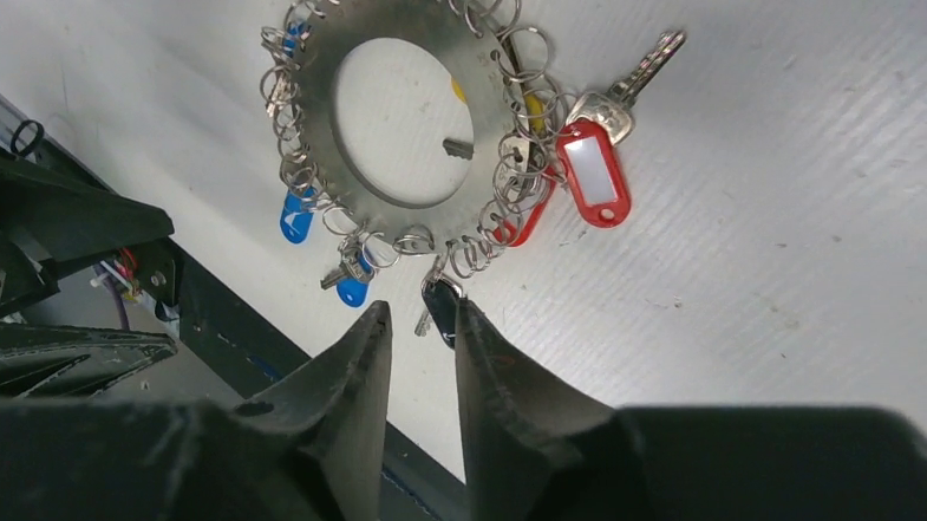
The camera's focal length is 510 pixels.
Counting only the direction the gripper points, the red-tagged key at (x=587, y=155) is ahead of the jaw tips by 8.6 cm.
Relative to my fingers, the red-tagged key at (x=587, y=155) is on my right.
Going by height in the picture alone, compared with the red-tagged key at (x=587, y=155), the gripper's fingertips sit lower.
